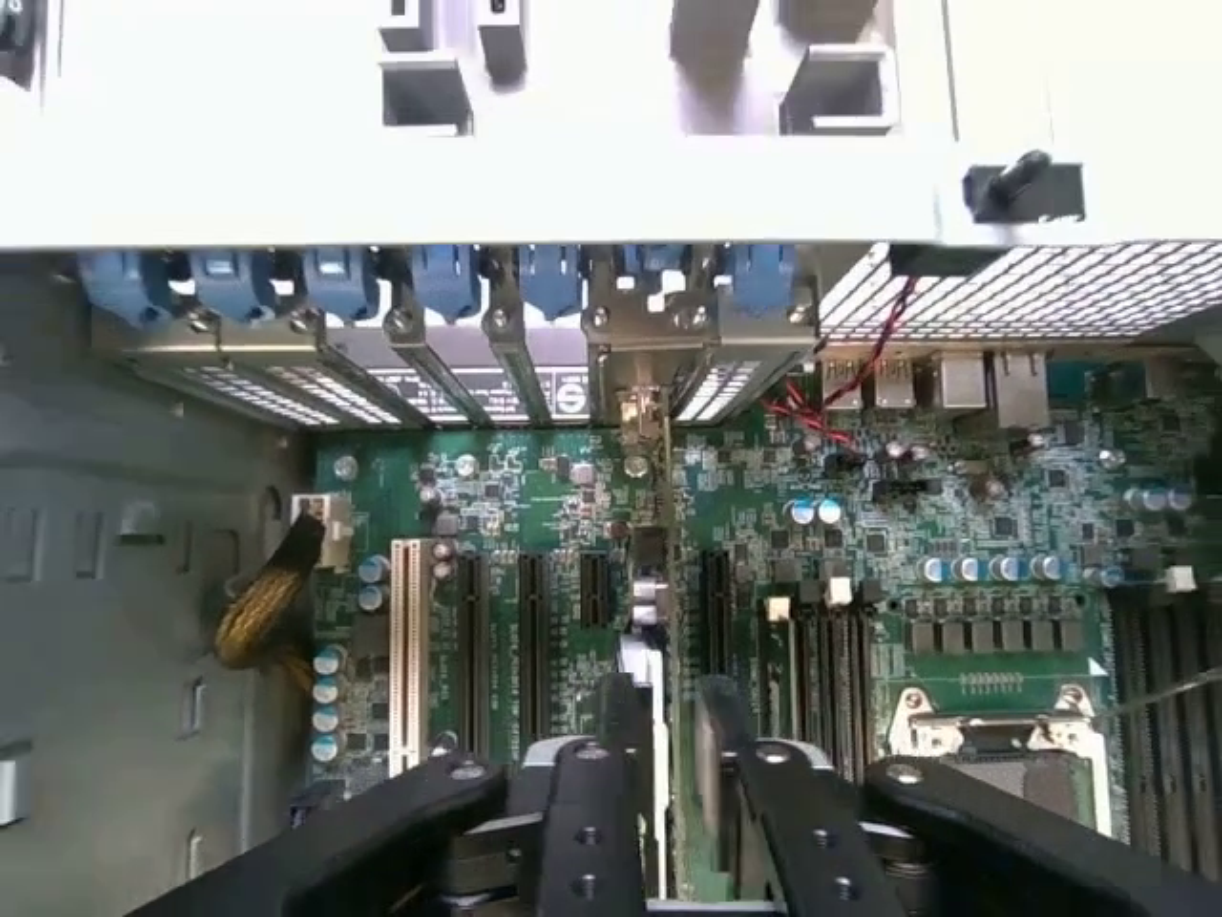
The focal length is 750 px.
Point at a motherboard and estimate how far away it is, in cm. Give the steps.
Position in the image: (898, 581)
Endpoints: (319, 680), (1115, 627)
Apparent size = sqrt((1115 - 319)^2 + (680 - 627)^2) = 798 px
True size: about 27.2 cm
Distance = focal length * true size / apparent size = 750 * 27.2 / 798 = 25.6 cm
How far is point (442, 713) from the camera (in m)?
0.249
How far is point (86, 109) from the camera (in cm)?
28.6
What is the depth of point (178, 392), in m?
0.187
